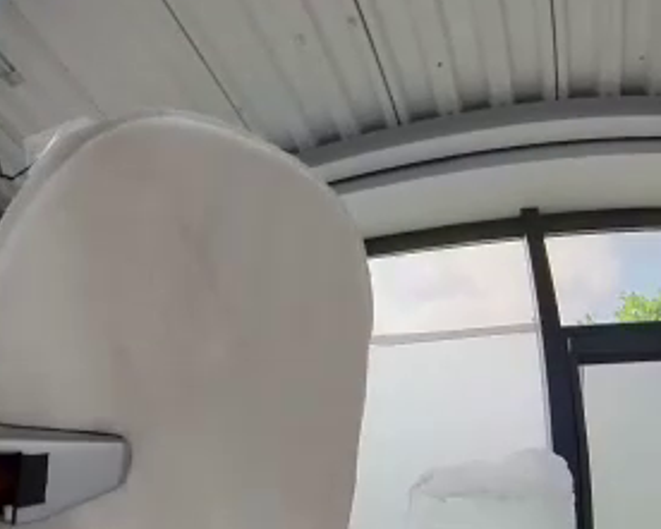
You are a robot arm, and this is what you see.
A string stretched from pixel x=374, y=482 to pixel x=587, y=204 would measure 1.4 meters.
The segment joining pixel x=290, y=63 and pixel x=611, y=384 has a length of 1.7 meters.
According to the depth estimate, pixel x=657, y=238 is 1.2 meters from the camera.
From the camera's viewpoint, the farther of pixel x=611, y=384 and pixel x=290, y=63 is pixel x=290, y=63.
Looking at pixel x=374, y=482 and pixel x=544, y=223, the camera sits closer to pixel x=374, y=482.
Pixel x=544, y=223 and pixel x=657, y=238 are 0.5 meters apart.
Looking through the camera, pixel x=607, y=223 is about 1.3 meters away.
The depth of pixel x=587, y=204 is 1.3 meters.
